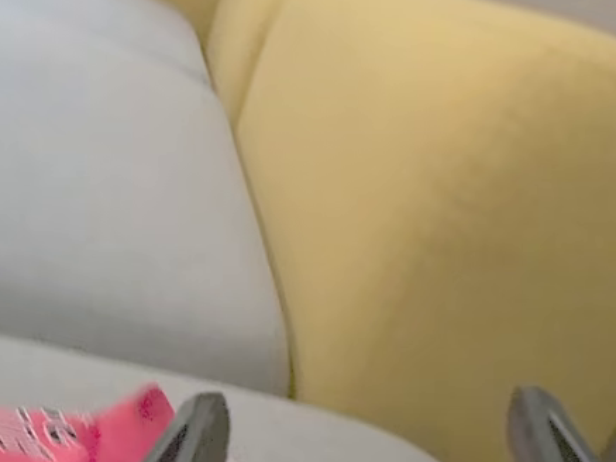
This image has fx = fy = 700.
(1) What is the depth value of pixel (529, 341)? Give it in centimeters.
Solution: ~57.7 cm
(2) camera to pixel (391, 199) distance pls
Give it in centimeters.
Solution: ~61.0 cm
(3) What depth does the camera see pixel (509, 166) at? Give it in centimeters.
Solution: ~53.5 cm
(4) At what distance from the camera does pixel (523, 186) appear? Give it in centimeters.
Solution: ~53.5 cm
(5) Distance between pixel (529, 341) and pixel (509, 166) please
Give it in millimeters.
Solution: ~151 mm
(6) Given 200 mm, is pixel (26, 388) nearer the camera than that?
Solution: no
